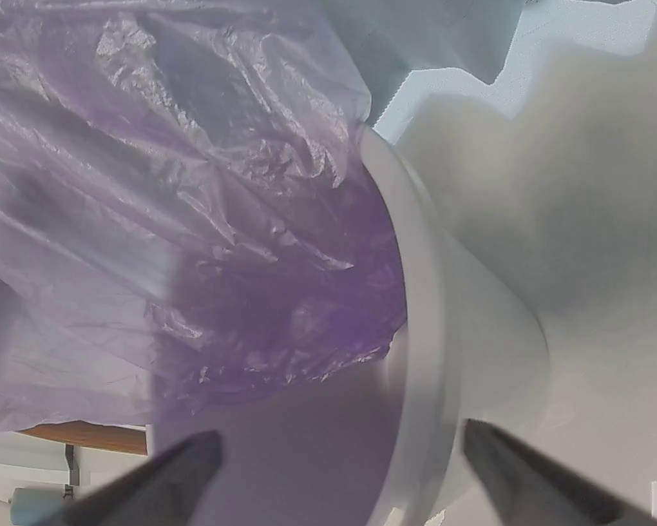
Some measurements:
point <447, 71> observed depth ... 405 mm
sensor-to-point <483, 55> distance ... 298 mm
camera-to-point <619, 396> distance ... 188 mm
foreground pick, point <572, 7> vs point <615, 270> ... Point <615, 270>
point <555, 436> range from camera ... 214 mm
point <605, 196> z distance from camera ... 234 mm
